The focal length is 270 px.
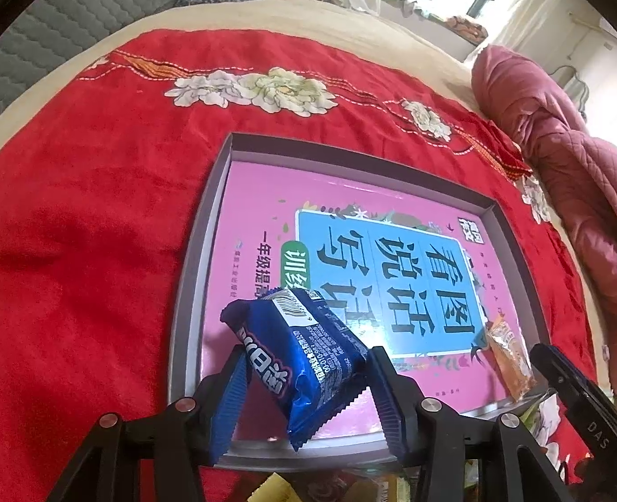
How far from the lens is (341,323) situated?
4.50 inches

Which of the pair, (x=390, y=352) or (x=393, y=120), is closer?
(x=390, y=352)

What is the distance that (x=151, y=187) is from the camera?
17.7 cm

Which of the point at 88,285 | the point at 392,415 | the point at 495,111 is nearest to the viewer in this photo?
the point at 392,415

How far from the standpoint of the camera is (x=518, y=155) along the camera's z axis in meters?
0.39

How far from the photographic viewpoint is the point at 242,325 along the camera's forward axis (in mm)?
104

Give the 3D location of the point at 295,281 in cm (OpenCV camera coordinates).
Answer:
(-0.9, 2.0, 17.7)

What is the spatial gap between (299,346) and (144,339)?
0.10m

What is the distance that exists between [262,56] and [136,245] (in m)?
0.36

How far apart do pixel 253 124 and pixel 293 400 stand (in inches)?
9.96

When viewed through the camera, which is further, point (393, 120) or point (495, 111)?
point (495, 111)

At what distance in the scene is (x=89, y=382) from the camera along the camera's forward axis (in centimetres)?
10.5

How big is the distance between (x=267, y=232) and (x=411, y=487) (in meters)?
0.18

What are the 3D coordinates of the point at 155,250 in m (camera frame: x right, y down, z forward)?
(-0.097, -0.003, 0.155)

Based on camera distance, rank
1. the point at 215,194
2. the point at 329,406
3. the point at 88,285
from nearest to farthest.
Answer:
the point at 329,406
the point at 88,285
the point at 215,194

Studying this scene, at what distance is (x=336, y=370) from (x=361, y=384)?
0.02m

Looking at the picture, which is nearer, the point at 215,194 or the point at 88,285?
the point at 88,285

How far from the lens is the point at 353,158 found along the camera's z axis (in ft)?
0.77

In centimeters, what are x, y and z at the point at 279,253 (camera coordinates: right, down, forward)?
(-2.0, 0.2, 18.6)

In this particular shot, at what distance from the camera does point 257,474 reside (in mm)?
105

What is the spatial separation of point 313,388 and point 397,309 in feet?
0.38

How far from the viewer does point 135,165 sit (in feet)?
0.60

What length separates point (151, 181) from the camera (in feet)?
0.59
